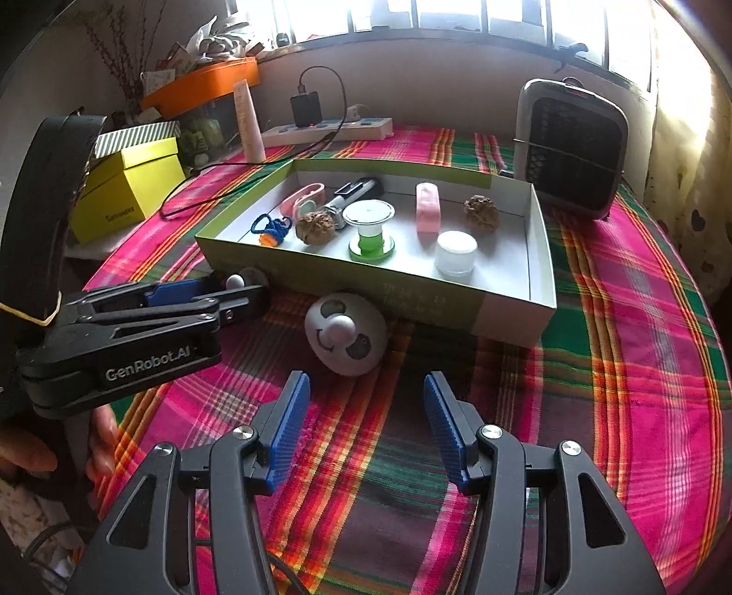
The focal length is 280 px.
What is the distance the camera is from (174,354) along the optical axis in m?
0.08

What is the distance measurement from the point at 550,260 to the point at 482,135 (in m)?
0.42

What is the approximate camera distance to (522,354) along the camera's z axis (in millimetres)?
134

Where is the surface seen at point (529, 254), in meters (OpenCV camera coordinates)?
(0.123, -0.039, 0.181)

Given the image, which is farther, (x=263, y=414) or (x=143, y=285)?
(x=143, y=285)

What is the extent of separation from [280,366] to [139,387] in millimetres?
84

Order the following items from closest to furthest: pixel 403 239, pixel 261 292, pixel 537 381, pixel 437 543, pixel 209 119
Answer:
pixel 437 543, pixel 537 381, pixel 261 292, pixel 403 239, pixel 209 119

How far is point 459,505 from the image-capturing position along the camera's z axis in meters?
0.09

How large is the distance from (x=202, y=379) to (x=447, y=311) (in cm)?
14.5

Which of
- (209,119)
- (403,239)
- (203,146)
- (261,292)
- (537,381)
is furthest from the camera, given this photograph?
(203,146)

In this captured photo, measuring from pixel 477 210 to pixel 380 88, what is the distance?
18.54 inches

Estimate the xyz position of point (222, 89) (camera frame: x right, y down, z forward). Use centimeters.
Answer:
(-27.6, -42.5, 37.4)

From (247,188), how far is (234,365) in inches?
10.24

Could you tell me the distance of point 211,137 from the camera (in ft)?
1.47

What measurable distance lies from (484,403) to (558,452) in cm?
6.1

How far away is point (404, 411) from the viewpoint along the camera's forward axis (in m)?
0.12

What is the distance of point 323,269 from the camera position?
0.503ft

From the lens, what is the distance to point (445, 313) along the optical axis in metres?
0.14

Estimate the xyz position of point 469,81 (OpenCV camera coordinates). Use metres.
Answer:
(0.207, -0.442, 0.392)

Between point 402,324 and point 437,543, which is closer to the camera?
point 437,543

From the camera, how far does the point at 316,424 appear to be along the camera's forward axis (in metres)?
0.12

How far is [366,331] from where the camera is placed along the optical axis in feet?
0.45

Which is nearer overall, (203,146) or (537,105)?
(537,105)
